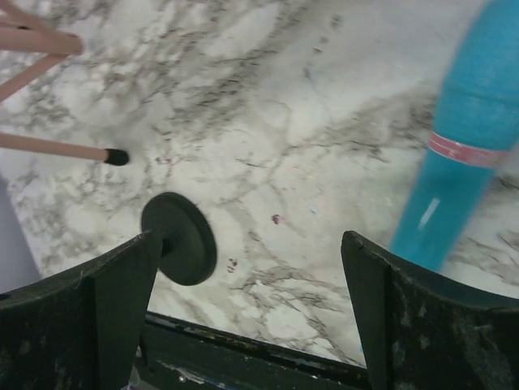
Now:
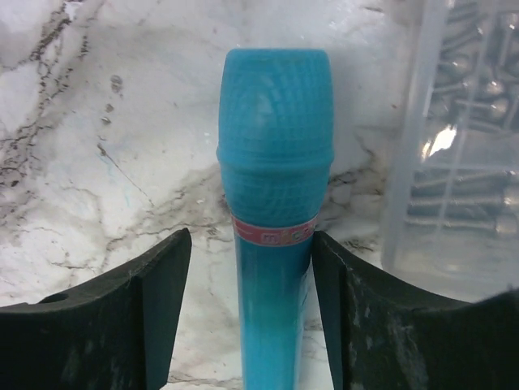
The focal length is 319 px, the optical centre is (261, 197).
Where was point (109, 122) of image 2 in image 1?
[320, 51]
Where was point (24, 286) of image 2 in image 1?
[210, 174]
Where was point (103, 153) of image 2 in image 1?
[306, 75]
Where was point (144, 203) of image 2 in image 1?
[325, 119]
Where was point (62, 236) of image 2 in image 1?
[252, 138]
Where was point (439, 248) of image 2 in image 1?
out of view
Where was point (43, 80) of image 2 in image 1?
[280, 15]
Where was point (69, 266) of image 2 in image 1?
[248, 163]
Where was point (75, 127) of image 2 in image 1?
[291, 53]
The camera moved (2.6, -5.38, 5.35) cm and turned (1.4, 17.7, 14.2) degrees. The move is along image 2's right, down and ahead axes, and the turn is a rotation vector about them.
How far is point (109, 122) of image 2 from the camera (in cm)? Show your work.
In image 1: (320, 51)
Lens distortion: small
With the camera's turn undone = (320, 51) rotated by (-1.4, -17.7, -14.2) degrees = (185, 61)
Parallax in x = 185 - 109 = 76 px
Pixels from centre = 185 - 261 = -76 px
Depth = (focal length × move right - pixels from centre × move ahead) / parallax = (319 × 2.6 - (-76) × 5.35) / 76 = (829.4 - (-406.6)) / 76 = 1236 / 76 = 16.3 cm
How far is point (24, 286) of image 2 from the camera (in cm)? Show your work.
In image 1: (210, 174)
Lens distortion: small
With the camera's turn undone = (210, 174) rotated by (-1.4, -17.7, -14.2) degrees = (97, 207)
Parallax in y = 207 - 286 = -79 px
Pixels from centre = 207 - 197 = 10 px
Depth = (focal length × move down - pixels from centre × move ahead) / parallax = (319 × (-5.38) - 10 × 5.35) / (-79) = (-1716.22 - 53.5) / (-79) = -1769.72 / (-79) = 22.4 cm
